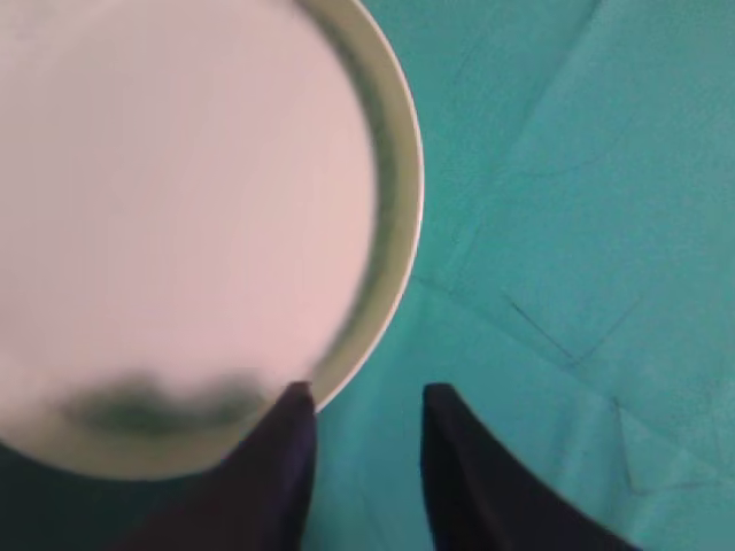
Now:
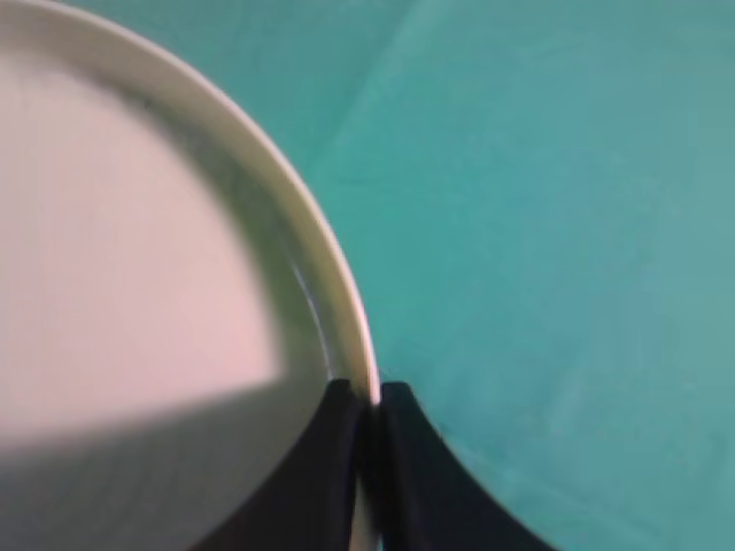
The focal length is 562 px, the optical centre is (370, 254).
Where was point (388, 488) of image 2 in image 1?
on the gripper
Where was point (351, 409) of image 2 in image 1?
on the gripper
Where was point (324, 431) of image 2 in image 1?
on the gripper
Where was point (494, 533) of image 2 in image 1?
on the gripper
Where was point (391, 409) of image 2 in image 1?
on the gripper
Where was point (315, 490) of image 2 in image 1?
on the gripper
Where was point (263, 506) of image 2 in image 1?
on the gripper
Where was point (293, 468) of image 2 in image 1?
on the gripper
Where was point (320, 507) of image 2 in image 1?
on the gripper
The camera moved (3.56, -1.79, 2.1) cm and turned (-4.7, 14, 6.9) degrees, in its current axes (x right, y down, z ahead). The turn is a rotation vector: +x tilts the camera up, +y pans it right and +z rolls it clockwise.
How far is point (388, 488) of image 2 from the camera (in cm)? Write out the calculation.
Match in image 1: it moves with the camera, so can't triangulate
Depth by eye ≈ 8.9 cm
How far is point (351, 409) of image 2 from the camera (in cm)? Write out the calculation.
Match in image 1: it moves with the camera, so can't triangulate
Depth by eye ≈ 9.9 cm
